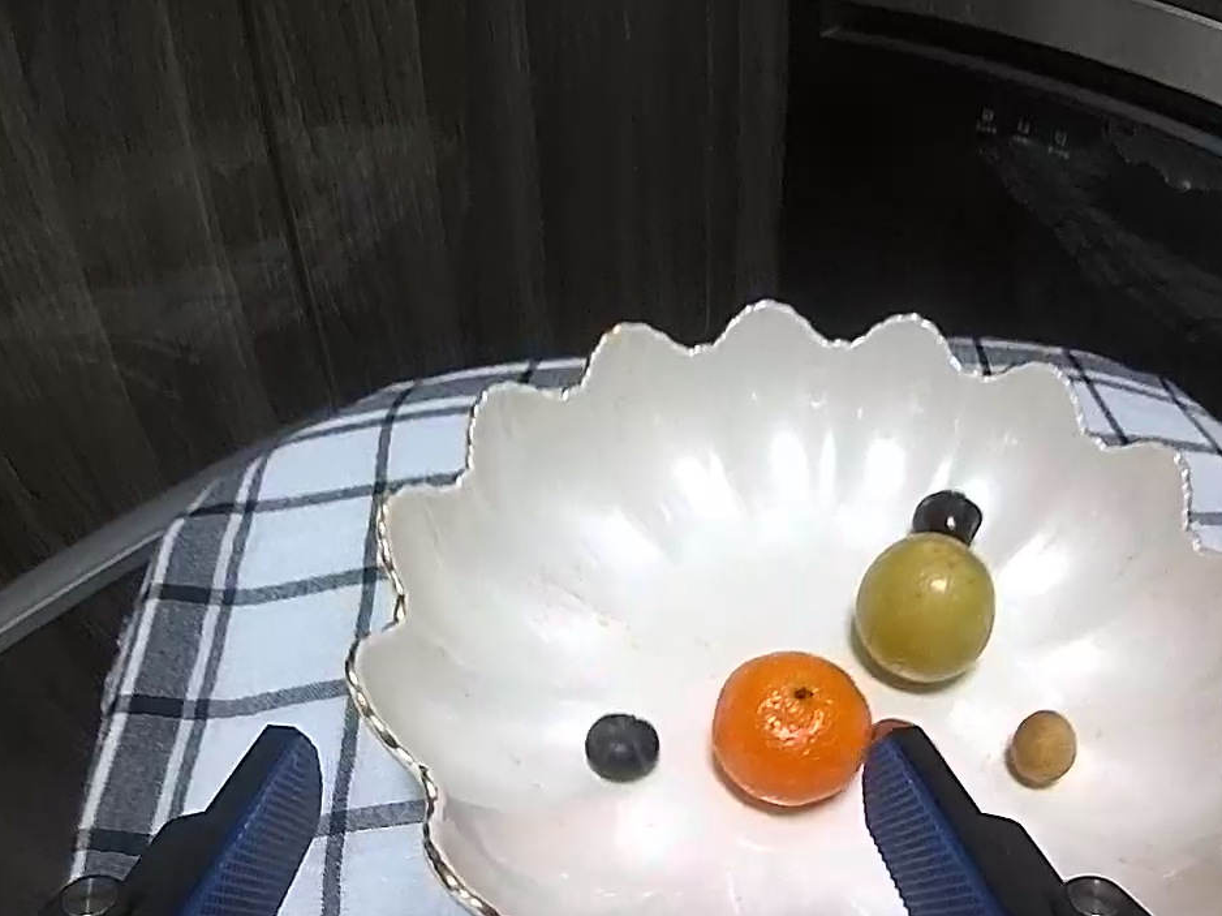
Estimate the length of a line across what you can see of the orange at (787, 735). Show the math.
Physical size ≈ 4.4 cm
Edges: (766, 801), (814, 655)
Size in the image = √((814 − 766)² + (801 − 655)²) = 154 px
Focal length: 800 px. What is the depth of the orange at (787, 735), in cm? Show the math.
Depth = focal length × physical size / size in the image = 800 × 4.4 / 154 = 22.9 cm
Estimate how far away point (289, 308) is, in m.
0.436
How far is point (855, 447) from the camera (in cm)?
31.7
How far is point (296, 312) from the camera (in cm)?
44.1
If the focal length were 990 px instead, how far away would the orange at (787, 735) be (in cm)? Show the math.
Depth = focal length × physical size / size in the image = 990 × 4.4 / 154 = 28.3 cm
